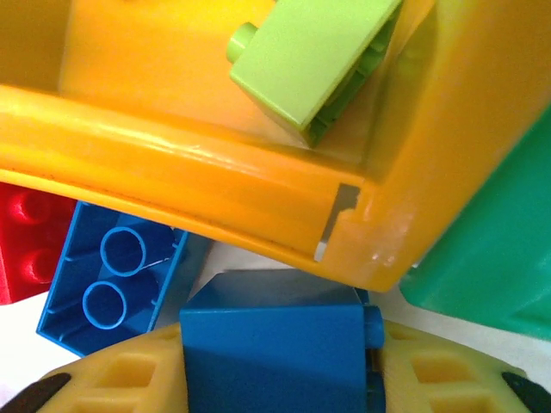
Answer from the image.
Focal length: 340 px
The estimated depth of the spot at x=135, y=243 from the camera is 9.6cm.
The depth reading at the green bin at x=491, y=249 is 4.7cm.
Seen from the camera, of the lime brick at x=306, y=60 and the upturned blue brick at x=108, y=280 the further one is the upturned blue brick.
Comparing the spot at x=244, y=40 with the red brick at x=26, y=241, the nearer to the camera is the spot at x=244, y=40.
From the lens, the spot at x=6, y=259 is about 8.4cm away.
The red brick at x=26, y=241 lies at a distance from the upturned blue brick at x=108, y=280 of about 2.3cm.
